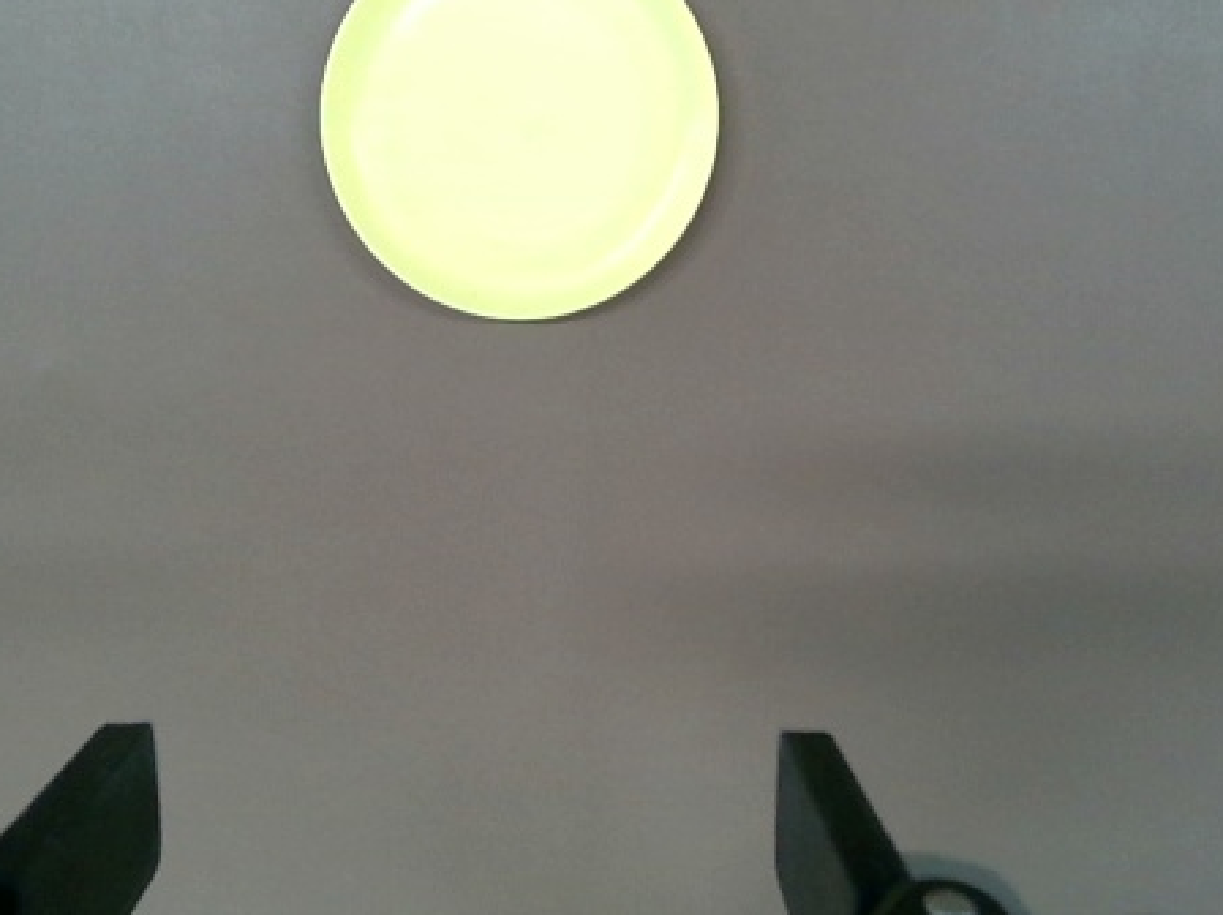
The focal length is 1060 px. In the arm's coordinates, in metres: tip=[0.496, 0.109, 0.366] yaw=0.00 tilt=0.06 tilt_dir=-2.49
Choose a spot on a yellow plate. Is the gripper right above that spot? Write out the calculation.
Yellow plate: at (521, 85)
Spot straight below the gripper: (558, 381)
Offset right in the picture ≈ -0.016 m
Offset up in the picture ≈ 0.142 m
Picture right, in the arm's axes = (cos(yaw), sin(yaw)) = (cos(0.00), sin(0.00)) = (1.000, 0.000)
Picture up, in the arm's axes = (-sin(yaw), cos(yaw)) = (0.000, 1.000)
Move = offset right × picture right + offset up × picture up = -0.016 × (1.000, 0.000) + 0.142 × (0.000, 1.000) = (-0.016, 0.142) m
Goal = tip + move = (0.496, 0.109) + (-0.016, 0.142) = (0.480, 0.251) m
Length of the move = √((-0.016)² + 0.142²) = 0.143 m
Lined up (within 0.02 m)? 0.143 ≥ 0.02, so no
